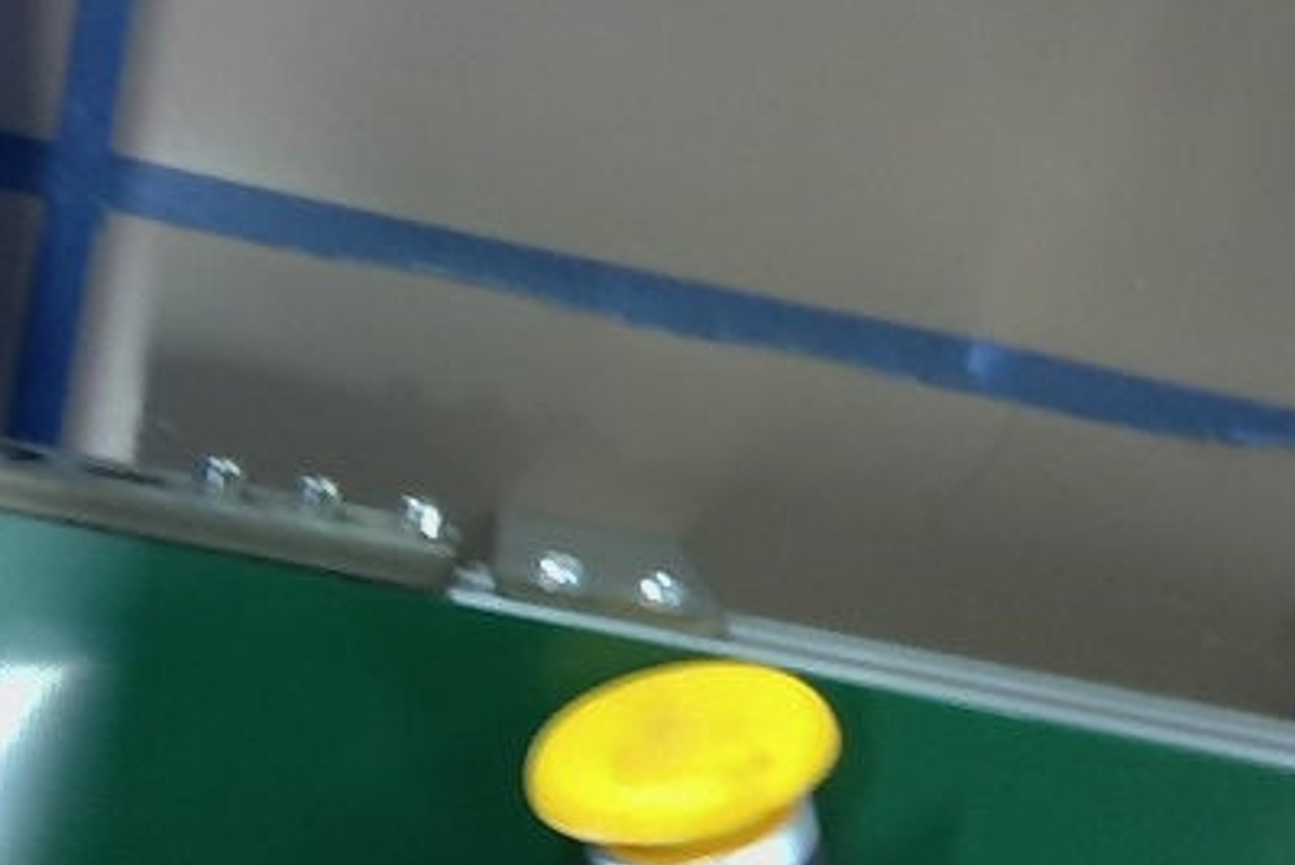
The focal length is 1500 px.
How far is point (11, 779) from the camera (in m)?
0.208
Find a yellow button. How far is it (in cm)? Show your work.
Location: (681, 759)
Endpoints: (528, 798), (833, 722)
Apparent span = √((833 − 528)² + (798 − 722)²) = 314 px
Physical span ≈ 4.3 cm
Depth = focal length × physical span ÷ apparent span = 1500 × 4.3 ÷ 314 = 20.5 cm
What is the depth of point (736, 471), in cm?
27.6
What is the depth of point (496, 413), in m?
0.275
